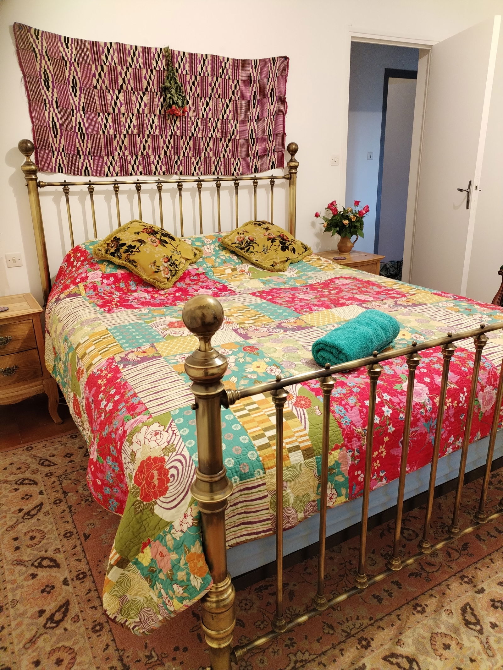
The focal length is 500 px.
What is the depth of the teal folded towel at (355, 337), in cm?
156.1
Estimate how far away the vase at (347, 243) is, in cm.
379.9
